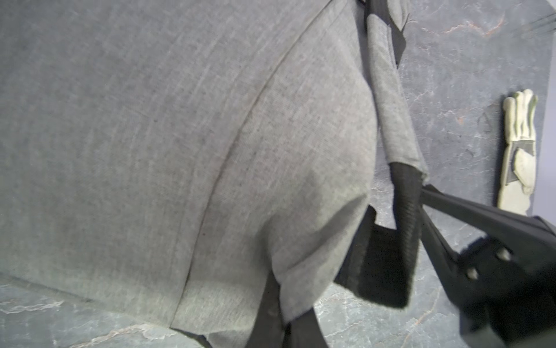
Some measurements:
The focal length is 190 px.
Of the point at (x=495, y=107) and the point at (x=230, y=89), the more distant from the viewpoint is the point at (x=495, y=107).
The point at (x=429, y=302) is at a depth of 318 mm.
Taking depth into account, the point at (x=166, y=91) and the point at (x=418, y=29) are 358 mm apart.
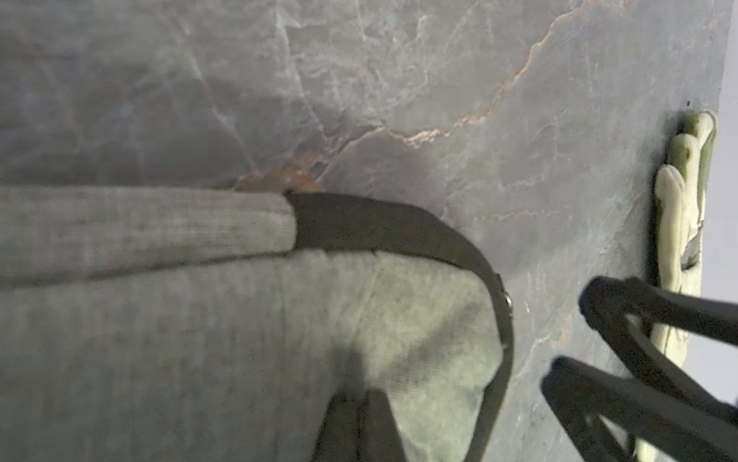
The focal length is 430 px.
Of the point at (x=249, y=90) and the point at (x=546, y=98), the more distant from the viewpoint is the point at (x=546, y=98).
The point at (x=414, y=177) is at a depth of 118 mm.
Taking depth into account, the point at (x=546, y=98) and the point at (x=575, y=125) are 31 mm apart.
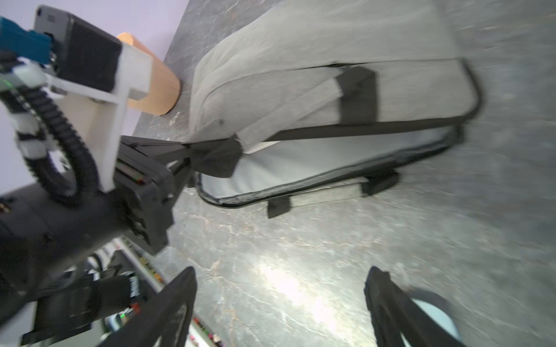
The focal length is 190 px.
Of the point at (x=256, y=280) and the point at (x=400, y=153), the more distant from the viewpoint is the point at (x=256, y=280).
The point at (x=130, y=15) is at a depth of 488 mm.
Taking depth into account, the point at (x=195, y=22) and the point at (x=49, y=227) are 591 mm apart.
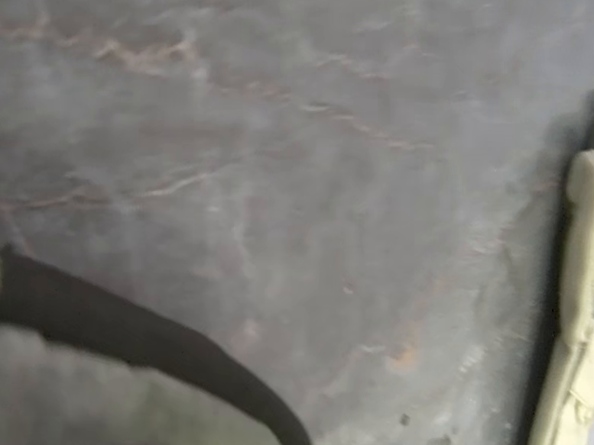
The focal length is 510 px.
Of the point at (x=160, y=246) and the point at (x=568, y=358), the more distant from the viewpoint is the point at (x=568, y=358).
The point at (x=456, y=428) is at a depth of 227 mm.
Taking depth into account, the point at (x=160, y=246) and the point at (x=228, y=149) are 23 mm apart.
